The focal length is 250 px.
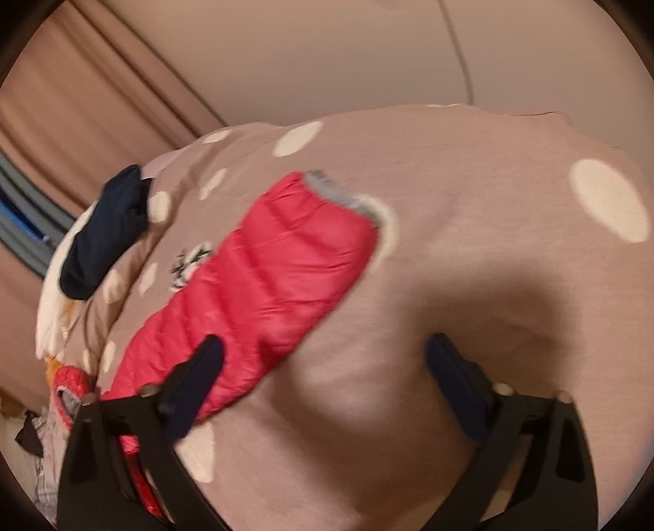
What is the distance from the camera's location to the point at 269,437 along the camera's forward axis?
13.5cm

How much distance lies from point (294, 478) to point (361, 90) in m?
0.77

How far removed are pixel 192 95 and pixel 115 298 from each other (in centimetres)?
102.7

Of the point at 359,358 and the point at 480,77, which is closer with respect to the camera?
the point at 359,358

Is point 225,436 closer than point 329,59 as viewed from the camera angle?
Yes

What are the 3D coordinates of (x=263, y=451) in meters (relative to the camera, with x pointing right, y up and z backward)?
(-0.044, -0.125, -0.132)

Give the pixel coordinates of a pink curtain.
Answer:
(82, 102)

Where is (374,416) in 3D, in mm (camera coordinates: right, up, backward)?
(25, -78, -114)

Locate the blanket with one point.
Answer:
(469, 204)

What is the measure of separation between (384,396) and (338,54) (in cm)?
70.7

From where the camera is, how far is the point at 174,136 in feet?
2.94

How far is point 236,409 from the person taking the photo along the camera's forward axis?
0.517ft

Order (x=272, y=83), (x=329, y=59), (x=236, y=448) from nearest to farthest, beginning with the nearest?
(x=236, y=448), (x=329, y=59), (x=272, y=83)

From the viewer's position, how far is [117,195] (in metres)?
0.35

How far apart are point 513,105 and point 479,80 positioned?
0.10 metres

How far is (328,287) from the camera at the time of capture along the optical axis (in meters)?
0.14

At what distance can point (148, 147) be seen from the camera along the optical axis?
0.82 m

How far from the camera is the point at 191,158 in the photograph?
0.41m

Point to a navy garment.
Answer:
[106, 233]

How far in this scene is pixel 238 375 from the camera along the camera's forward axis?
14.1cm
